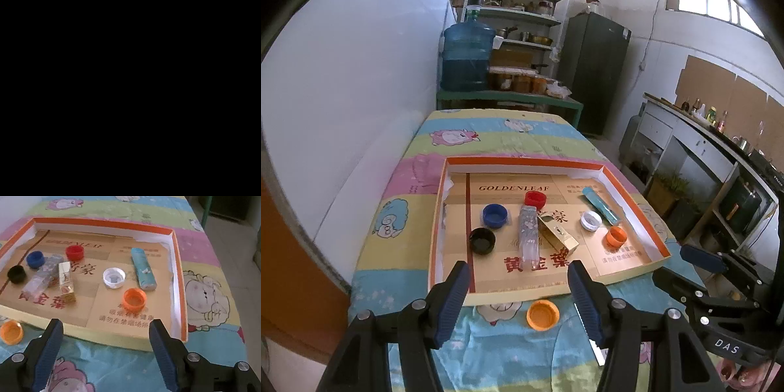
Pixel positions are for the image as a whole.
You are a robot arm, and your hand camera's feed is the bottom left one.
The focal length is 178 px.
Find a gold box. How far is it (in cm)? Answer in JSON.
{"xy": [66, 282], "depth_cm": 22.9}
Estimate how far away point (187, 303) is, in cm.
22.7
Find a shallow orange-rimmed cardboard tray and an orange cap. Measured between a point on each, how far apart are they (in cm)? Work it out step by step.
Shallow orange-rimmed cardboard tray: pixel (179, 286), depth ≈ 22.1 cm
Orange cap: pixel (133, 299), depth ≈ 22.8 cm
Gap across the image ≈ 6.3 cm
Depth gap = 22.8 − 22.1 = 0.7 cm
Total distance = √(gap across the image² + depth gap²) = √(6.3² + 0.7²) = 6.3 cm
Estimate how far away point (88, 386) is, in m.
0.15
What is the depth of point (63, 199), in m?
0.53
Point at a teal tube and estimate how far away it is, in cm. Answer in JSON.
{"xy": [143, 266], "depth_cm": 25.8}
